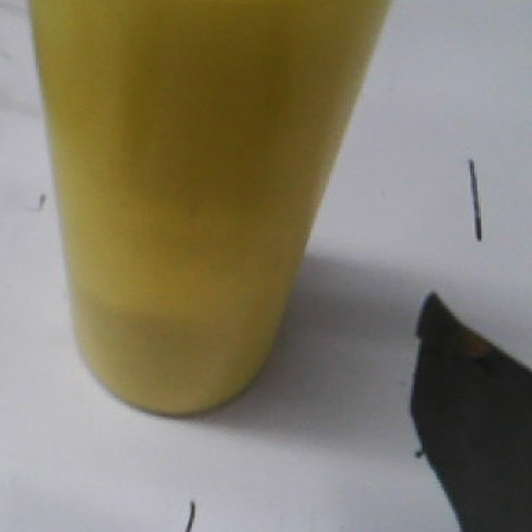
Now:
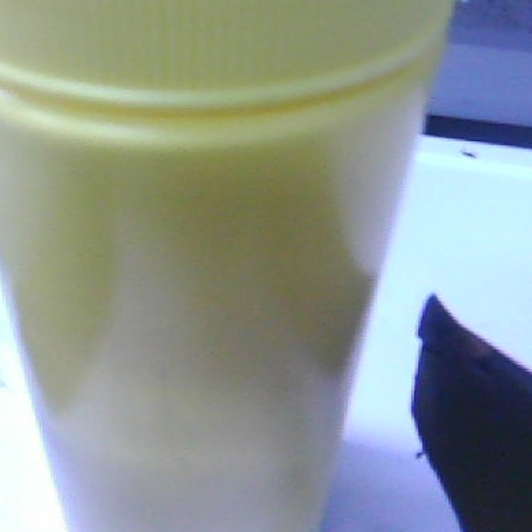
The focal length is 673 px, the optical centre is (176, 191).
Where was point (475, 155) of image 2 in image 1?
out of view
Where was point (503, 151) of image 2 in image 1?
out of view
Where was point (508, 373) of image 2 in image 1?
on the gripper
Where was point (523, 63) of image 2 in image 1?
out of view
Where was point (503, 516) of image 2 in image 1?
on the gripper
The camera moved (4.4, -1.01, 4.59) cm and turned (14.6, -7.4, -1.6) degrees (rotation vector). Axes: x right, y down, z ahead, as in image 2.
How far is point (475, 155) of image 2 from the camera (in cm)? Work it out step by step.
Match in image 1: out of view, so can't triangulate
Depth by eye ≈ 30.4 cm
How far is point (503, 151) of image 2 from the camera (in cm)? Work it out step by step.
Match in image 1: out of view, so can't triangulate
Depth by eye ≈ 30.5 cm
